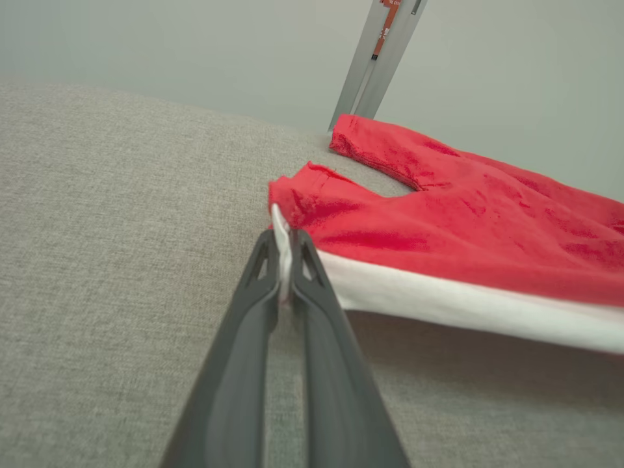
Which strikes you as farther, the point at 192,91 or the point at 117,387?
the point at 192,91

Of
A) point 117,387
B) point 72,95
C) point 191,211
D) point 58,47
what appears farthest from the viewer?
point 58,47

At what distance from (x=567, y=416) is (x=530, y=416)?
0.86 inches

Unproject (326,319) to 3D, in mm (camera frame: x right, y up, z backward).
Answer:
(3, -19, -74)

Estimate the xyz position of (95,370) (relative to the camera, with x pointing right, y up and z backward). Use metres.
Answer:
(-0.077, -0.049, -0.105)

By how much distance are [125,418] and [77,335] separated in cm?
3.7

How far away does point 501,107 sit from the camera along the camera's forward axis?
62.6 cm

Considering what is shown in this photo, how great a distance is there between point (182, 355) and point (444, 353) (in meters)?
0.118

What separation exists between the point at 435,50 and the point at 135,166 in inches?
21.61

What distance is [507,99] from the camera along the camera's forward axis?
61.6 centimetres

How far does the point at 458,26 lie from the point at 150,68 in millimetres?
519

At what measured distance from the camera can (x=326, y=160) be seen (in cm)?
26.4

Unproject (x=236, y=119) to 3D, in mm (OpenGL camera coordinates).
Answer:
(-70, 107, -286)

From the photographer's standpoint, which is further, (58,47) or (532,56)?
(532,56)

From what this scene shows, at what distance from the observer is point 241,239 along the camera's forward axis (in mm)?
168

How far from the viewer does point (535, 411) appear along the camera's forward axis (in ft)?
0.496

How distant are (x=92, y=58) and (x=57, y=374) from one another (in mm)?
592

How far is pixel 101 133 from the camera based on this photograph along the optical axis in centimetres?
20.3

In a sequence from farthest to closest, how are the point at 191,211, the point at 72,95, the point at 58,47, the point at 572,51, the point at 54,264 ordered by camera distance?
the point at 572,51, the point at 58,47, the point at 72,95, the point at 191,211, the point at 54,264

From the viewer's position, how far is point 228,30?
49.0 cm

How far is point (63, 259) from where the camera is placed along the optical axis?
0.423 ft

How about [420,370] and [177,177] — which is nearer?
[420,370]

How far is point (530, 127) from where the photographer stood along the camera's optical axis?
26.00 inches
